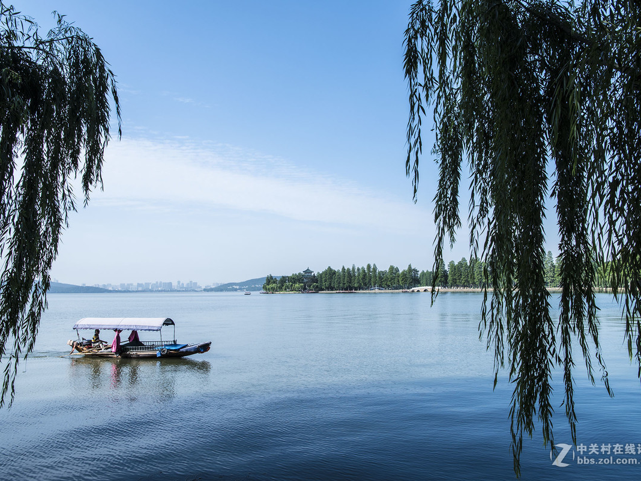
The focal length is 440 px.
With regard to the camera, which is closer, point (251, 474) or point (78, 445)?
point (251, 474)

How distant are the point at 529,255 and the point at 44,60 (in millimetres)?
6722

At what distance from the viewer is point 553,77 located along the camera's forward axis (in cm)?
443

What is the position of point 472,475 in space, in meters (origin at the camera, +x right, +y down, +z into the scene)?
(3.76, 5.84, 11.08)

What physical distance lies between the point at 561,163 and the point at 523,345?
71.5 inches

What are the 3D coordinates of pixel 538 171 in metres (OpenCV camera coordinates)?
(2.13, -0.68, 4.38)

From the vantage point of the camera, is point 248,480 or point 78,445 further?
point 78,445

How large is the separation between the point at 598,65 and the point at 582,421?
15405mm

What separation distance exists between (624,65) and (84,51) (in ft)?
23.1

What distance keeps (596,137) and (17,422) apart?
19.4 m

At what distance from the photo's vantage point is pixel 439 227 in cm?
506

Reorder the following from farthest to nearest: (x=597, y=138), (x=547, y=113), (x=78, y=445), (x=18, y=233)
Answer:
(x=78, y=445) → (x=18, y=233) → (x=547, y=113) → (x=597, y=138)

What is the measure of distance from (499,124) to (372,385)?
18.7 m

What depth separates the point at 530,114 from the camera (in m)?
4.28

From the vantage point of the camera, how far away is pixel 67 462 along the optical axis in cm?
1197

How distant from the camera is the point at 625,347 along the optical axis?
32993 millimetres

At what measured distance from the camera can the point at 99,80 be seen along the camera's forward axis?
6999mm

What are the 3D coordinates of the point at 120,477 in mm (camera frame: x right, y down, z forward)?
(-4963, 5879, 10943)

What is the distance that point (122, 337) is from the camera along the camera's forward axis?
5181cm

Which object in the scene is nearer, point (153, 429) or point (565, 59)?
point (565, 59)

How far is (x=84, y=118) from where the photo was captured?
6.56 m

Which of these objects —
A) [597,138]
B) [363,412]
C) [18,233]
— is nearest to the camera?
[597,138]

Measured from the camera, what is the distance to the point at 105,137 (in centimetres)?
706
